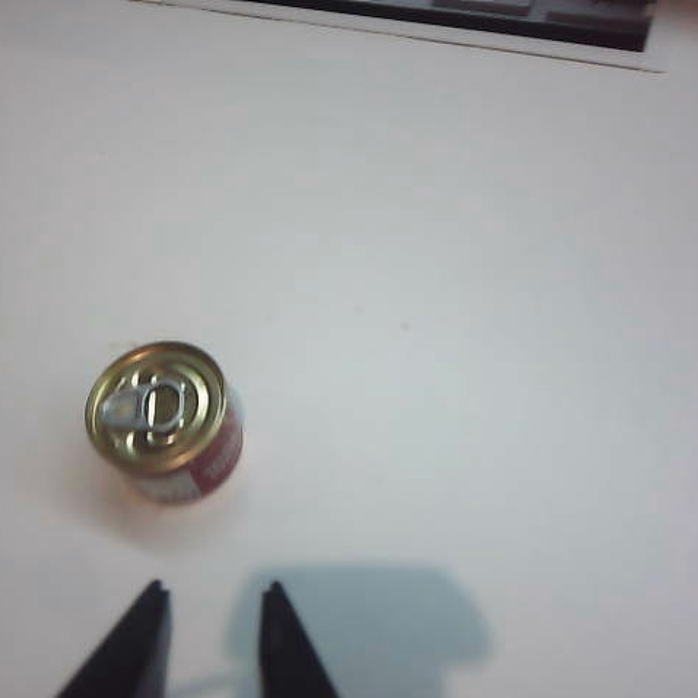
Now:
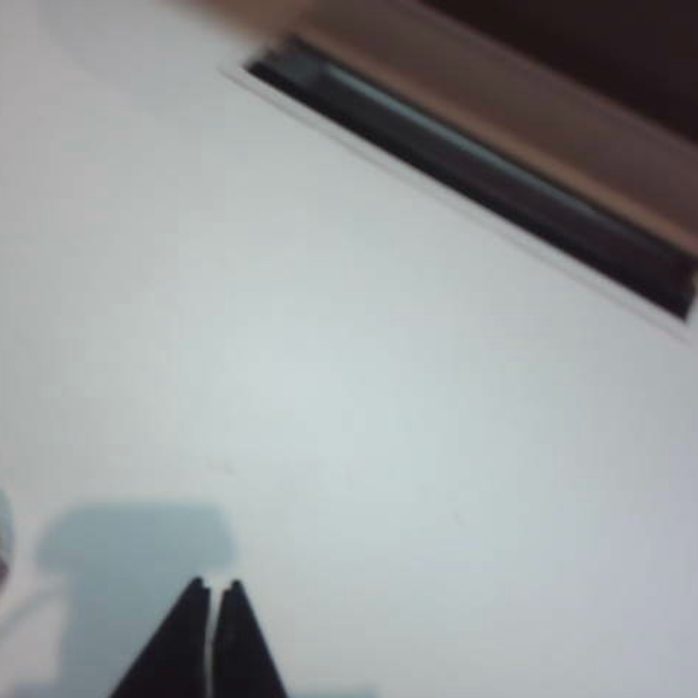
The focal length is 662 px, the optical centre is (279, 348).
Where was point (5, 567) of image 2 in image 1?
out of view
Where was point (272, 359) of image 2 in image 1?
[169, 231]
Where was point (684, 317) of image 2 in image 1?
[642, 48]
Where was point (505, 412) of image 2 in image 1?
[441, 204]
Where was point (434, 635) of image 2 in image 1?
[388, 449]
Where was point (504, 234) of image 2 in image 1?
[413, 40]
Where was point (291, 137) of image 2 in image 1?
[168, 31]
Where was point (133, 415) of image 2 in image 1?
[28, 321]
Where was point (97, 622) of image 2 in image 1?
[4, 525]
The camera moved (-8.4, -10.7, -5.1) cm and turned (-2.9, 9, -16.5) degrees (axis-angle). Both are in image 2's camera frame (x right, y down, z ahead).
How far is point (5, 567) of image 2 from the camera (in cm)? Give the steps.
Same point in image 1: out of view, so can't triangulate
Depth ≈ 30.8 cm
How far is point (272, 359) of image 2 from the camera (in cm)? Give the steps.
Same point in image 1: (169, 231)
Lens distortion: small
Corrected for the turn = (169, 231) rotated by (2.9, -9, 16.5) degrees = (103, 149)
Disparity in y = 149 − 359 = -210 px
Pixels from centre = 149 − 348 = -199 px
Depth = (focal length × move down − pixels from centre × move ahead) / disparity = (662 × (-10.7) − (-199) × (-5.1)) / (-210) = (-7083.4 − 1014.9) / (-210) = -8098.3 / (-210) = 38.6 cm
